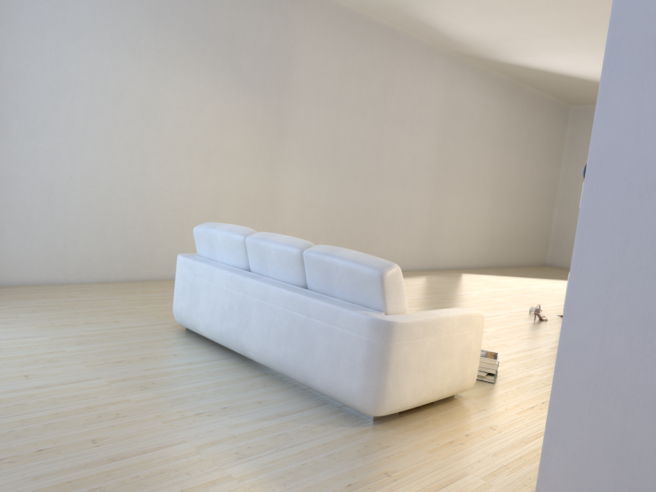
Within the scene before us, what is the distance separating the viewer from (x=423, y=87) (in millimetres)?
8810

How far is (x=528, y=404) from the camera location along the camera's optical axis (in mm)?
3535

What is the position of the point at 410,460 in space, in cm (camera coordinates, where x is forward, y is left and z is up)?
(261, -38, -98)

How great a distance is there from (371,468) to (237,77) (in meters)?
5.04

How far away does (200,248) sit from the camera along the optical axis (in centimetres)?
422

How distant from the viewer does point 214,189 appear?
645 centimetres

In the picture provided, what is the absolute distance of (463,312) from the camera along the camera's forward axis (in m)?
3.27

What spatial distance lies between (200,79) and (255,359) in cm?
367

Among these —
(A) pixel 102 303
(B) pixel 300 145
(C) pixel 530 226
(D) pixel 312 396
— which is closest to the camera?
(D) pixel 312 396

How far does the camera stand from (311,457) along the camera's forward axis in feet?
8.30

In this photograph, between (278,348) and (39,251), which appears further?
(39,251)

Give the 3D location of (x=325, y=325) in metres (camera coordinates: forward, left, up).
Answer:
(3.11, 0.01, -0.44)

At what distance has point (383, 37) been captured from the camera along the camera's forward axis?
26.3ft

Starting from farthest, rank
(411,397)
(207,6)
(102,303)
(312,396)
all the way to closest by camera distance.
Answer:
(207,6), (102,303), (312,396), (411,397)

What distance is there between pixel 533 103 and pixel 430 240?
4.04m

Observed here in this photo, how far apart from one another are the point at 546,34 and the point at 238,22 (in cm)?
422

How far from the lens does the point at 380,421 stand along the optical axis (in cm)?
301

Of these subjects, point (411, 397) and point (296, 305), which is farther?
point (296, 305)

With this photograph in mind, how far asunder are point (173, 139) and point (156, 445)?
13.6 feet

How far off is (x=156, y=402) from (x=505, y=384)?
2.31 meters

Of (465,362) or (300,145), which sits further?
(300,145)

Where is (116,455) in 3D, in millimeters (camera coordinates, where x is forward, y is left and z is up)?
(2349, 873, -868)

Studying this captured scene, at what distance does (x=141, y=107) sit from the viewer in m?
5.71
